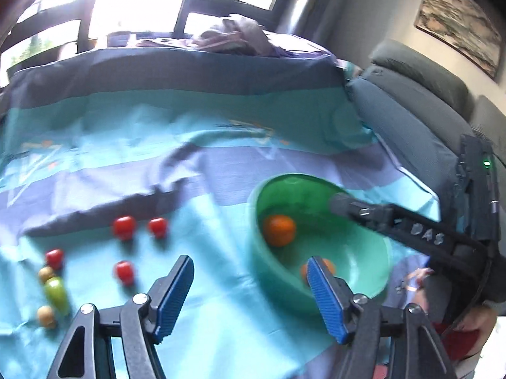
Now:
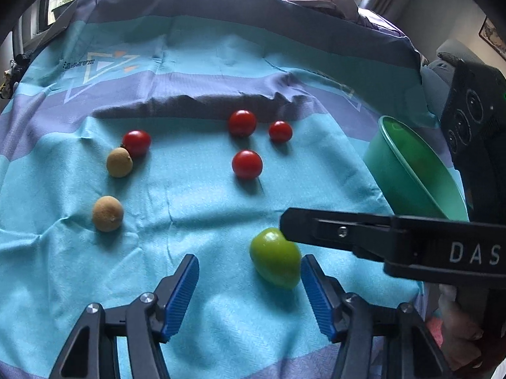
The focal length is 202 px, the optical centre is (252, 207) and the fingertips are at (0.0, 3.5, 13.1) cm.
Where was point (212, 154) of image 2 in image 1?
[105, 262]
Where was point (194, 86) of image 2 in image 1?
[94, 188]
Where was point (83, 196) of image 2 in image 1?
[31, 306]
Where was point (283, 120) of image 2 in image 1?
[160, 215]
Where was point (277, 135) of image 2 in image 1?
[154, 233]
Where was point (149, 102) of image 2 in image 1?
[56, 222]
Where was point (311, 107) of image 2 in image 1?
[190, 191]
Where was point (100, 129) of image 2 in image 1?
[32, 247]
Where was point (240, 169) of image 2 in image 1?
[120, 278]
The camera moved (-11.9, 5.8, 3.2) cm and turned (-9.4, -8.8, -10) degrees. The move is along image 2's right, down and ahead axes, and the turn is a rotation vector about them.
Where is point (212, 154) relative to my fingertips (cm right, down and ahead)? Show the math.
In image 1: (105, 262)
Lens distortion: too large to triangulate
Estimated depth: about 19.8 cm
Right of the camera: about -4.1 cm
Down from the camera: about -5.4 cm
Offset = (right, down, depth) - fingertips = (-4.1, -5.4, 19.8) - (0.0, 3.5, 13.1) = (-4.1, -8.9, 6.7) cm
Between the fingers? no
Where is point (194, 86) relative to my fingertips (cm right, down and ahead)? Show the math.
In image 1: (94, 188)
Lens distortion: too large to triangulate
Estimated depth: about 24.3 cm
Right of the camera: about -8.4 cm
Down from the camera: about -17.5 cm
Offset = (right, down, depth) - fingertips = (-8.4, -17.5, 24.3) - (0.0, 3.5, 13.1) = (-8.4, -21.0, 11.2) cm
Between the fingers? no
